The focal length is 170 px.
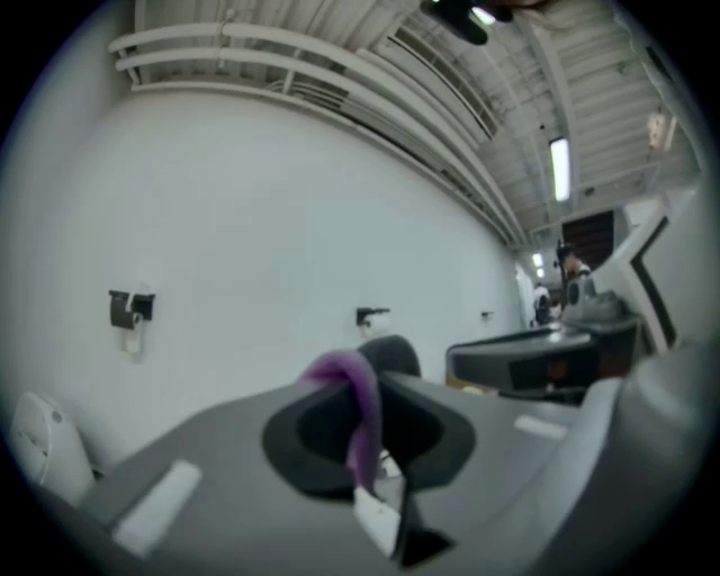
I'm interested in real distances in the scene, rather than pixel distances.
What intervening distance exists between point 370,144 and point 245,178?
105.7 centimetres

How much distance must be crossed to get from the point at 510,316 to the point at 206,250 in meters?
4.080

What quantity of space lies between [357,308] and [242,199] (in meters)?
0.796

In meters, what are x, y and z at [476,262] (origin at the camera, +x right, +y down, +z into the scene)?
(1.432, -0.321, 1.852)

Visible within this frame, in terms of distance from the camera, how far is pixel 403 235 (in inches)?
46.29

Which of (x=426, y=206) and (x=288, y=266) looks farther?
(x=426, y=206)

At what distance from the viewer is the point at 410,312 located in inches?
43.65

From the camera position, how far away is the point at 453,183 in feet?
5.602

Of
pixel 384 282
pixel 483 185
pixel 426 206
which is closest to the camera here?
pixel 384 282

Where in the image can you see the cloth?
(367,402)

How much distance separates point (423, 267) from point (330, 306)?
802 mm

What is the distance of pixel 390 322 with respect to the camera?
101.0 centimetres

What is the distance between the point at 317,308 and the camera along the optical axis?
2.592ft

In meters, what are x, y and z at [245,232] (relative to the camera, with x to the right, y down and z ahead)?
(-0.515, -0.252, 0.653)

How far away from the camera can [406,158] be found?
4.164ft

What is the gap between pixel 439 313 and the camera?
1.285m

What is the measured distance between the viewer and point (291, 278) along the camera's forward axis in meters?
0.745

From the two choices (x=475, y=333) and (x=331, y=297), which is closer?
(x=331, y=297)
